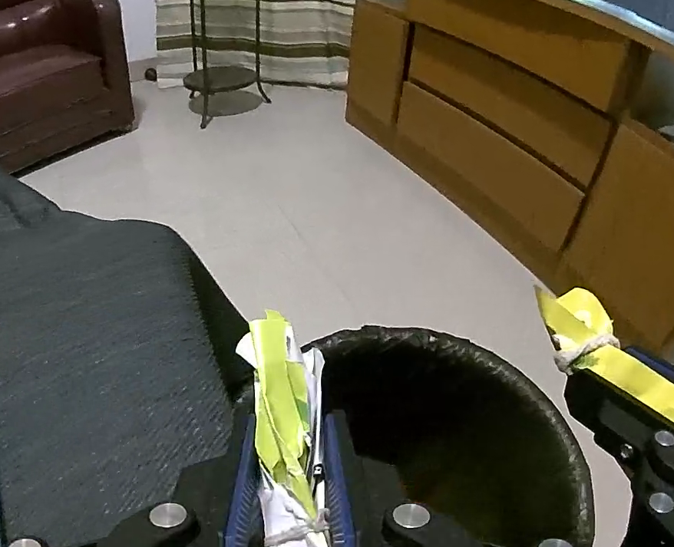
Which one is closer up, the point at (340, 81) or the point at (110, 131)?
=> the point at (110, 131)
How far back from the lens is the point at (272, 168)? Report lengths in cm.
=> around 141 cm
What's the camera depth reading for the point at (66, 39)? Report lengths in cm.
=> around 142 cm
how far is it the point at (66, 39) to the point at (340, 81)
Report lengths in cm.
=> around 114 cm
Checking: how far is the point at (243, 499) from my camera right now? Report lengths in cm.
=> around 8 cm
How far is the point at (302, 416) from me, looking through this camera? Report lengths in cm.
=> around 11 cm
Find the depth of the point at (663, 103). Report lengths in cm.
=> around 81 cm
